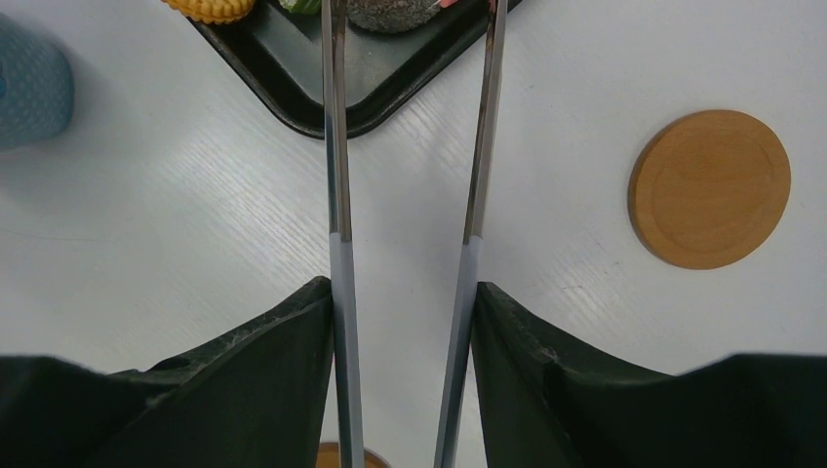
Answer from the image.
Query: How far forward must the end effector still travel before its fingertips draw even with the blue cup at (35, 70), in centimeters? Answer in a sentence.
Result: In the gripper's forward direction, the gap from the tips to the blue cup at (35, 70) measures 9.0 cm.
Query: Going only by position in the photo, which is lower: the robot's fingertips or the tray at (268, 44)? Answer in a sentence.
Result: The robot's fingertips are lower in the photo.
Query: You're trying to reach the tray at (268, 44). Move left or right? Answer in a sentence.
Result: With the gripper as reference, the tray at (268, 44) sits to the left.
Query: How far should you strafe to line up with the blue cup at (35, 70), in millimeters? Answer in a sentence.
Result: Laterally, the blue cup at (35, 70) lies away from the gripper tips by 163 mm left.
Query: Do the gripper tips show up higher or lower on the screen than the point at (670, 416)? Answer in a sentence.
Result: In the frame, the gripper tips appear higher than the point at (670, 416).
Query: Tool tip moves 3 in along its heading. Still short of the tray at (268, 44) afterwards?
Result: yes
